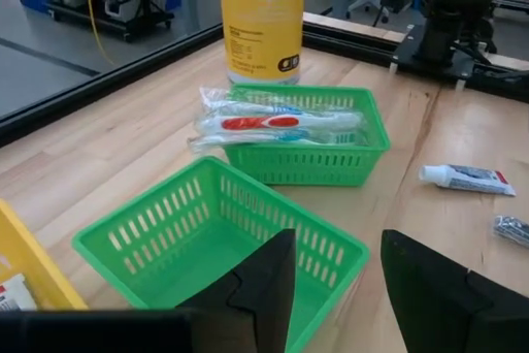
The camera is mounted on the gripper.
If this photo were rotated 180 degrees, which side would the yellow bin located at (12, 254) be on, right or left?
Answer: Right.
If the two vertical halves of the frame changed places, would the white toothpaste tube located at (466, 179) be found to the left of the centre line?
Answer: Yes.
Of two statements, 'the white toothpaste tube is left of the centre' and 'the white toothpaste tube is right of the centre', which is false, the second or the first?
Answer: The first.
